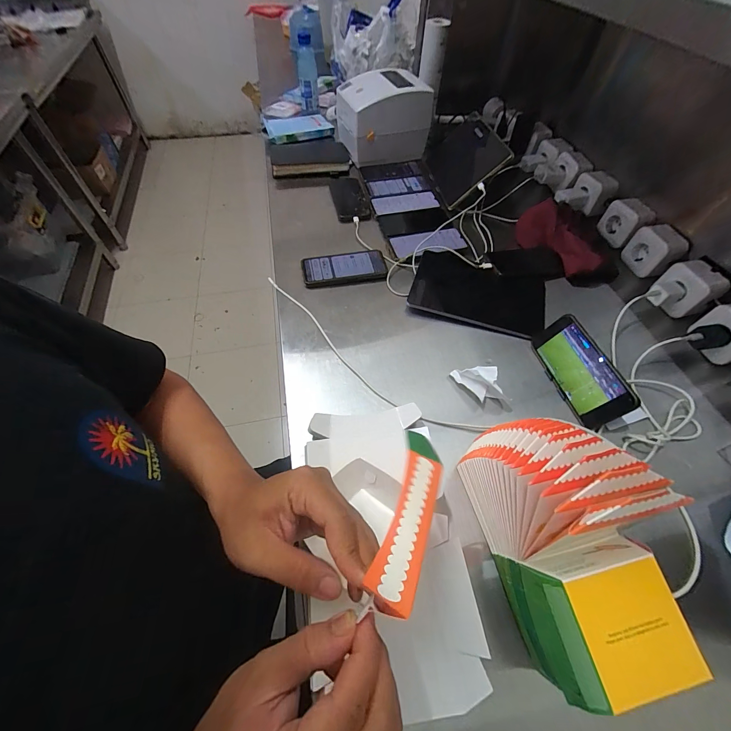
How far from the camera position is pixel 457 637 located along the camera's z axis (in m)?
0.339

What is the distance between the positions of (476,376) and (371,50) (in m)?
1.276

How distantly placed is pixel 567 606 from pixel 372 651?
19.0cm

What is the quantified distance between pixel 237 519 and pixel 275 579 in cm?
5.8

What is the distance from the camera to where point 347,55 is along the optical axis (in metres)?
1.135

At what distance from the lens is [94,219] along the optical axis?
1729 millimetres

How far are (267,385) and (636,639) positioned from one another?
1417mm

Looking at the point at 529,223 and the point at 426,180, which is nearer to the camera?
the point at 529,223

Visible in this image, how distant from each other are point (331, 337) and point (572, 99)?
1.278 metres

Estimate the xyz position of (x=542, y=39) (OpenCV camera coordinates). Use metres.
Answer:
(0.534, -0.985, 0.981)

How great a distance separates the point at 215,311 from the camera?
1.736 meters

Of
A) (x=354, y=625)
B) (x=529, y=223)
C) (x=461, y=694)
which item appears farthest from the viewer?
(x=529, y=223)

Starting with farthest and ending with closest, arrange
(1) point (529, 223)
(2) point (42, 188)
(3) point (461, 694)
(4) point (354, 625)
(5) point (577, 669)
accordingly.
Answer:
(2) point (42, 188) → (1) point (529, 223) → (3) point (461, 694) → (5) point (577, 669) → (4) point (354, 625)

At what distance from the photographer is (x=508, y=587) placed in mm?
343

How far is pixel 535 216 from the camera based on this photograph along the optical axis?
29.42 inches

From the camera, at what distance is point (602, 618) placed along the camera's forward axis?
26.9 centimetres

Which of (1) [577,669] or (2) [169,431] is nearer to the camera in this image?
(1) [577,669]

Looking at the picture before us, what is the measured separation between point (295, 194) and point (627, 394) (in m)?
0.871

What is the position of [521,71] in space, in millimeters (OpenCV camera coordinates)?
(523, -985, 1089)

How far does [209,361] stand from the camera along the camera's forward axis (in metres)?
1.560

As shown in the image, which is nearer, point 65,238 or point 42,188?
point 42,188

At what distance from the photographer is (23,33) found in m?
1.637

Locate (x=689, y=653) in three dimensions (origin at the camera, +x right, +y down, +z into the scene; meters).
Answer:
(0.260, 0.231, 0.260)
